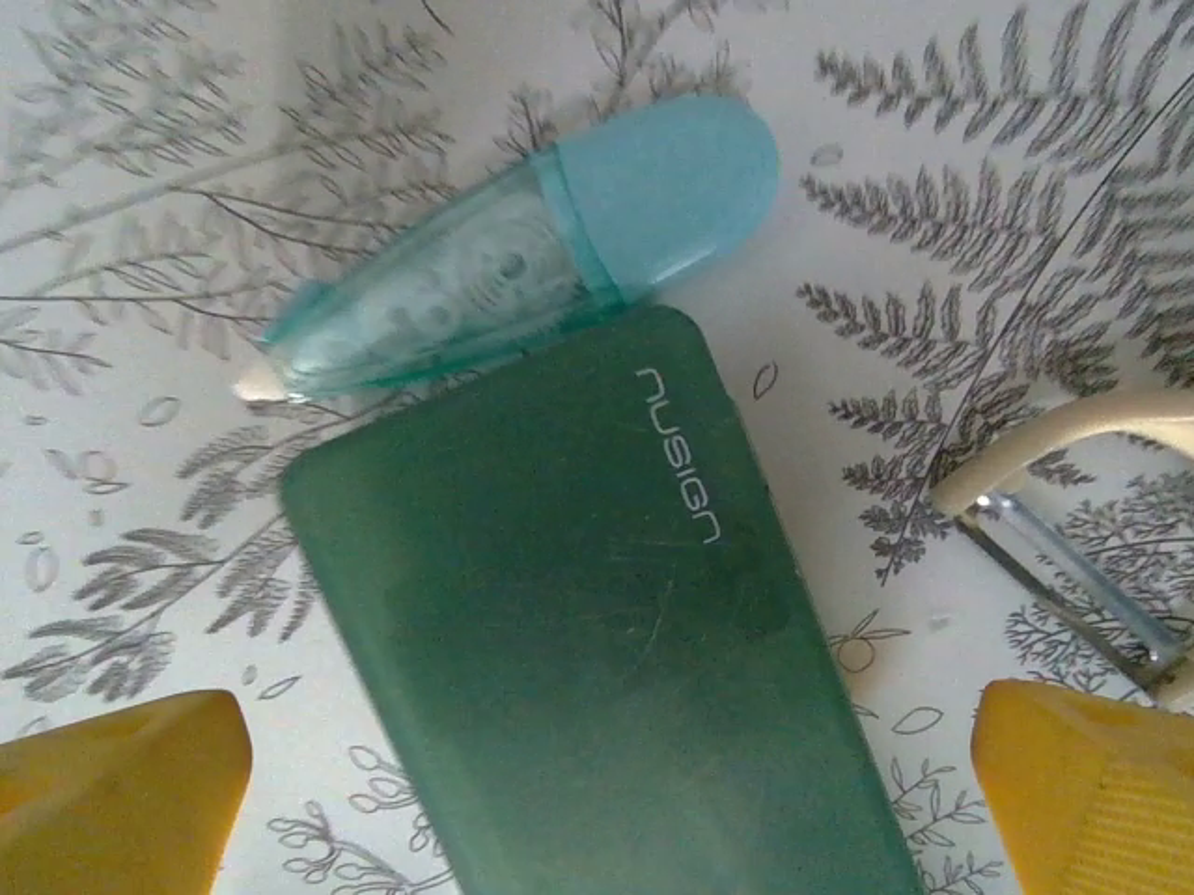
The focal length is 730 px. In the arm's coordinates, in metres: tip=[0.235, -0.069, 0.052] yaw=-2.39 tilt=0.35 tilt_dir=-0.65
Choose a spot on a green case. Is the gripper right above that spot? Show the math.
Green case: pixel (579, 616)
Where the gripper would land: (616, 679)
Error right in the image ~ -0.005 m
Error up in the image ~ 0.010 m
Image right, in the arm's axes = (cos(yaw), sin(yaw)) = (cos(-2.39), sin(-2.39)) = (-0.731, -0.683)
Image up, in the arm's axes = (-sin(yaw), cos(yaw)) = (0.683, -0.731)
Move = error right * image right + error up * image up = -0.005 * (-0.731, -0.683) + 0.010 * (0.683, -0.731) = (0.010, -0.004) m
New position = tip + move = (0.235, -0.069) + (0.010, -0.004) = (0.245, -0.073) m
Distance to move = sqrt(0.010**2 + (-0.004)**2) = 0.011 m
Lined up (within 0.02 m)? 0.011 < 0.02, so yes
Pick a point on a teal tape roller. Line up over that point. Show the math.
Teal tape roller: pixel (523, 252)
Where the gripper would land: (616, 679)
Error right in the image ~ -0.014 m
Error up in the image ~ 0.064 m
Image right, in the arm's axes = (cos(yaw), sin(yaw)) = (cos(-2.39), sin(-2.39)) = (-0.731, -0.683)
Image up, in the arm's axes = (-sin(yaw), cos(yaw)) = (0.683, -0.731)
Move = error right * image right + error up * image up = -0.014 * (-0.731, -0.683) + 0.064 * (0.683, -0.731) = (0.054, -0.037) m
New position = tip + move = (0.235, -0.069) + (0.054, -0.037) = (0.289, -0.106) m
Distance to move = sqrt(0.054**2 + (-0.037)**2) = 0.065 m
Already lined up (within 0.02 m)? 0.065 >= 0.02, so no
